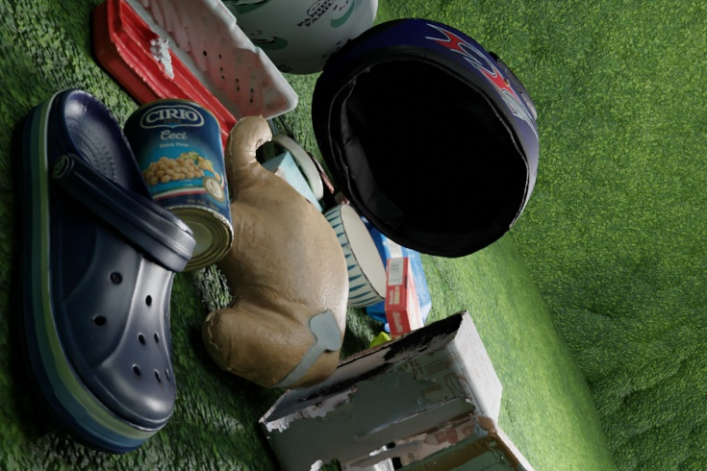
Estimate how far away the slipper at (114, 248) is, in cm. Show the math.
Edge pixels: (98, 100), (98, 449)
Actual span across the view ≈ 20.9 cm
Apparent span = 449 - 100 = 349 px
Focal length ≈ 880 px
Distance from the camera = focal length × actual span / apparent span = 880 × 20.9 / 349 = 52.7 cm
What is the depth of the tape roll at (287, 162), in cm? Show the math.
Edge pixels: (269, 141), (323, 181)
Actual span across the view ≈ 7.2 cm
Apparent span = √((323 - 269)² + (181 - 141)²) = 67 px
Distance from the camera = focal length × actual span / apparent span = 880 × 7.2 / 67 = 94.6 cm
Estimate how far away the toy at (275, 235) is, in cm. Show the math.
Edge pixels: (265, 119), (232, 374)
Actual span across the view ≈ 21.0 cm
Apparent span = √((265 - 232)² + (374 - 119)²) = 257 px
Distance from the camera = focal length × actual span / apparent span = 880 × 21.0 / 257 = 71.9 cm
